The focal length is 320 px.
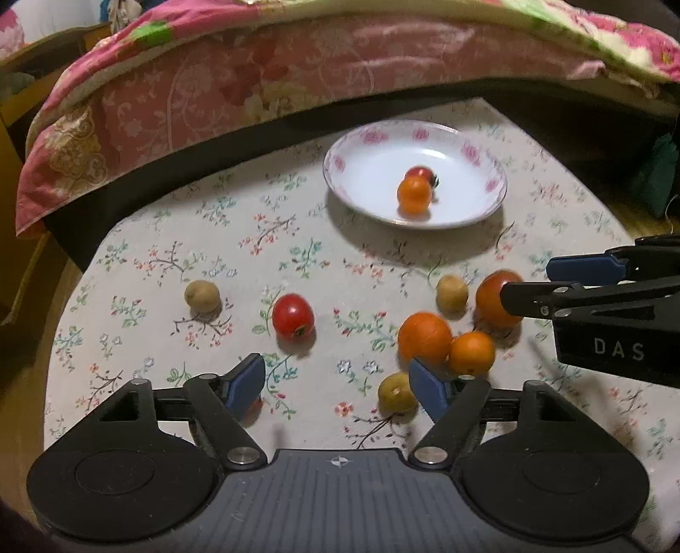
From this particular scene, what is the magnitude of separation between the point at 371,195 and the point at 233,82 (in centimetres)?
20.4

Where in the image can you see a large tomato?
[495, 297]

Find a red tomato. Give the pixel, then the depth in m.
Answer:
[293,316], 0.212 m

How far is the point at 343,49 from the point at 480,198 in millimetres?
233

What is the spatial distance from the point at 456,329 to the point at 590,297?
136mm

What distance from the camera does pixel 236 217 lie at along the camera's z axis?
31.2 centimetres

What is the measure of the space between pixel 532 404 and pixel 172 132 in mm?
398

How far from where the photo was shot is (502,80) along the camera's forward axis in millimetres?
369

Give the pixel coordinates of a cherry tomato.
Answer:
(420, 173)

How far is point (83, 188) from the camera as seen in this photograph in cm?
28.4

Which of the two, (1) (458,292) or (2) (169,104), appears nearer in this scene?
(1) (458,292)

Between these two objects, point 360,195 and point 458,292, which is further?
point 360,195

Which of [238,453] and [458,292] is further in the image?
[458,292]

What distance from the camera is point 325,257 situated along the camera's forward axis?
273 mm

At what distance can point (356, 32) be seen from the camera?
286 millimetres

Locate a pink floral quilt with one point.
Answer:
(276, 85)

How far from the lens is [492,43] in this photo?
0.317 meters

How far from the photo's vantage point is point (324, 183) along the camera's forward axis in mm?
332

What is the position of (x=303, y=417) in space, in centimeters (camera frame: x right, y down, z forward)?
(-2.4, 8.5, 19.6)

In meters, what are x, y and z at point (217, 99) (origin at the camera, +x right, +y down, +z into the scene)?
(-0.137, -0.212, 0.293)

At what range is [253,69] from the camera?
28.5 centimetres
